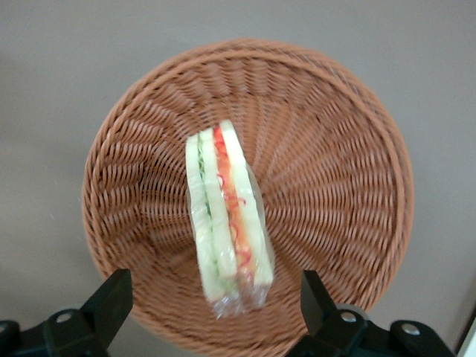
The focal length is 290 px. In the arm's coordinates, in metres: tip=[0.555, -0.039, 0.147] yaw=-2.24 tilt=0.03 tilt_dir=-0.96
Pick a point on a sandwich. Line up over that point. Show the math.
Sandwich: pixel (227, 224)
Spot straight below the gripper: (221, 256)
Offset right in the picture ≈ 0.004 m
Offset up in the picture ≈ 0.017 m
Picture right, in the arm's axes = (cos(yaw), sin(yaw)) = (cos(-2.24), sin(-2.24)) = (-0.620, -0.784)
Picture up, in the arm's axes = (-sin(yaw), cos(yaw)) = (0.784, -0.620)
Move = offset right × picture right + offset up × picture up = 0.004 × (-0.620, -0.784) + 0.017 × (0.784, -0.620) = (0.011, -0.014) m
Goal = tip + move = (0.555, -0.039) + (0.011, -0.014) = (0.566, -0.053) m
Distance to move = √(0.011² + (-0.014)²) = 0.018 m
Lined up before the move (within 0.02 m)? 0.018 < 0.02, so yes
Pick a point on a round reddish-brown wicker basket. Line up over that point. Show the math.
Round reddish-brown wicker basket: pixel (334, 171)
Spot straight below the gripper: (221, 256)
Offset right in the picture ≈ 0.109 m
Offset up in the picture ≈ 0.044 m
Picture right, in the arm's axes = (cos(yaw), sin(yaw)) = (cos(-2.24), sin(-2.24)) = (-0.620, -0.784)
Picture up, in the arm's axes = (-sin(yaw), cos(yaw)) = (0.784, -0.620)
Move = offset right × picture right + offset up × picture up = 0.109 × (-0.620, -0.784) + 0.044 × (0.784, -0.620) = (-0.033, -0.113) m
Goal = tip + move = (0.555, -0.039) + (-0.033, -0.113) = (0.522, -0.152) m
Distance to move = √((-0.033)² + (-0.113)²) = 0.118 m
Lined up before the move (within 0.02 m)? 0.118 ≥ 0.02, so no
